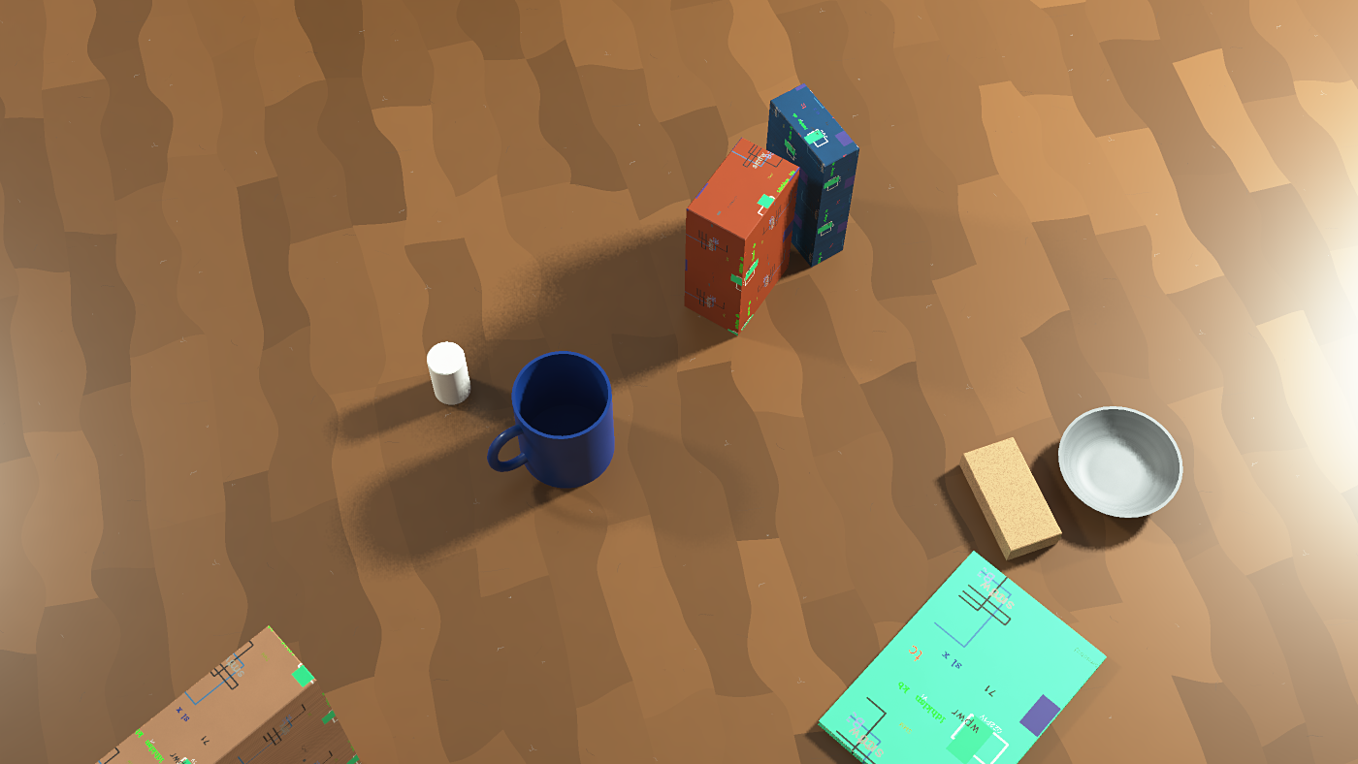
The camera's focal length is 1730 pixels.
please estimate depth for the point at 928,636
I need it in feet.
Roughly 5.1 feet
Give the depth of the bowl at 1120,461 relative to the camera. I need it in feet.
Roughly 5.4 feet
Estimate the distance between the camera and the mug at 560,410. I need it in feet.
Roughly 5.5 feet
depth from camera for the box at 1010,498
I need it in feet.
Roughly 5.3 feet
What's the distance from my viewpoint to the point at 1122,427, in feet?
Roughly 5.4 feet
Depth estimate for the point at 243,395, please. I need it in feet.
Roughly 5.5 feet
